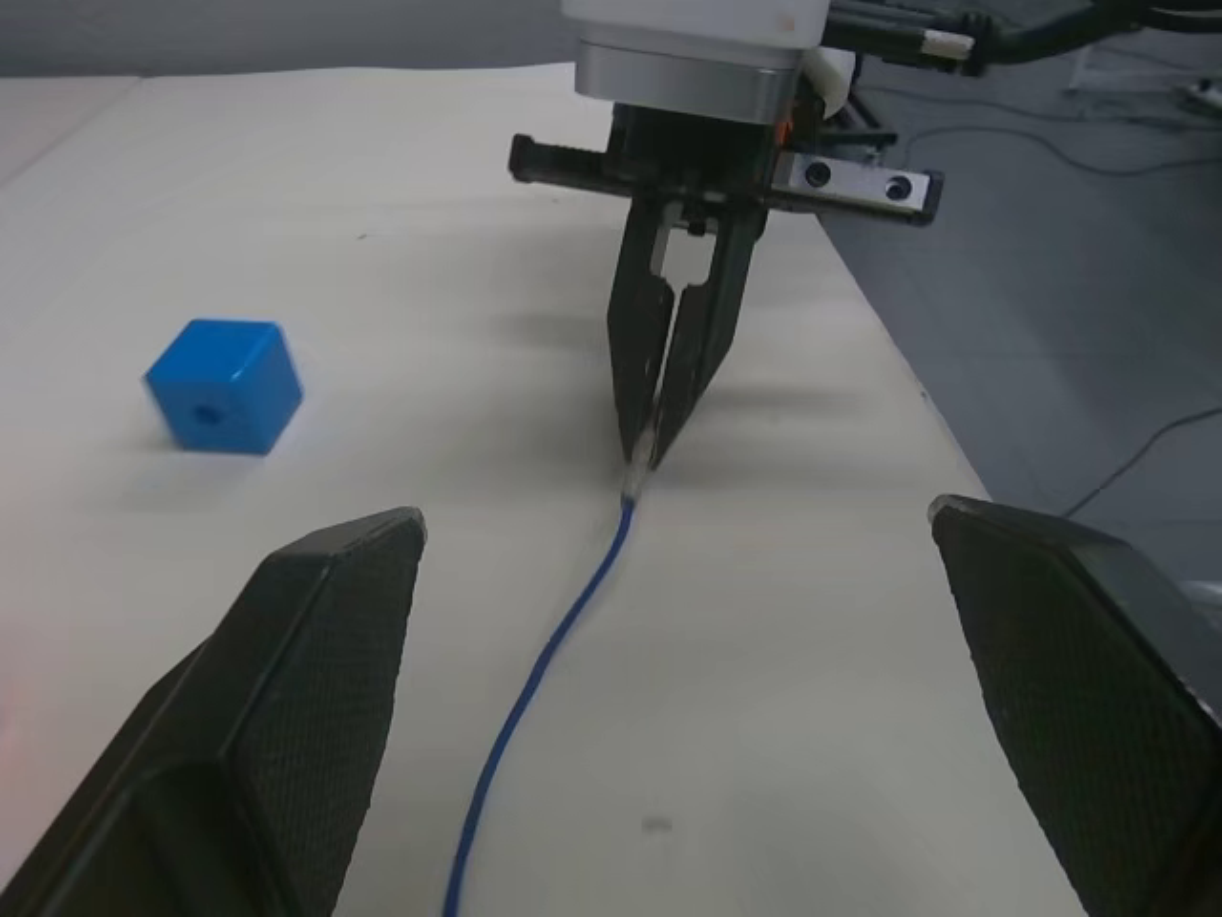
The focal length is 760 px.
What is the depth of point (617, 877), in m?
0.137
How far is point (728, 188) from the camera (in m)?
0.187
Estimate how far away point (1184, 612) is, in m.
0.065
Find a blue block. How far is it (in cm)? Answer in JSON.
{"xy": [222, 383], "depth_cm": 20.5}
